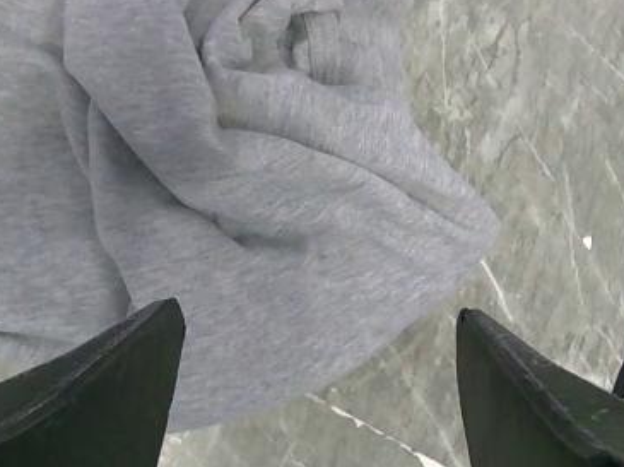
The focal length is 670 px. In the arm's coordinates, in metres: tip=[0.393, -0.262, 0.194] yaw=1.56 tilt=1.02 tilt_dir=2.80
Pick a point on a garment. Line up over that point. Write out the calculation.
Garment: at (146, 17)
Spot straight below the gripper: (185, 302)
Offset right in the image: about -0.018 m
Offset up in the image: about 0.105 m
Image right, in the arm's axes = (cos(yaw), sin(yaw)) = (cos(1.56), sin(1.56)) = (0.011, 1.000)
Image up, in the arm's axes = (-sin(yaw), cos(yaw)) = (-1.000, 0.011)
Move = offset right * image right + offset up * image up = -0.018 * (0.011, 1.000) + 0.105 * (-1.000, 0.011) = (-0.105, -0.017) m
Target = tip + move = (0.393, -0.262) + (-0.105, -0.017) = (0.288, -0.279) m
Distance to move = sqrt((-0.105)^2 + (-0.017)^2) = 0.106 m
Lined up to begin with (within 0.02 m)? 0.106 >= 0.02, so no
